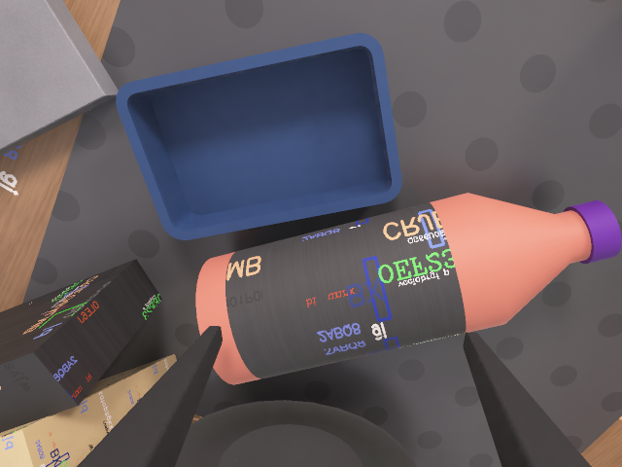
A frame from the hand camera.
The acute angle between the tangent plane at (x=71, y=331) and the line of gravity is 0°.
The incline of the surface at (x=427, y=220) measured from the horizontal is 71°.
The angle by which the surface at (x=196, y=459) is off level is 29°.
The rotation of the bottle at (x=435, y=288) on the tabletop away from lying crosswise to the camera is 17°.
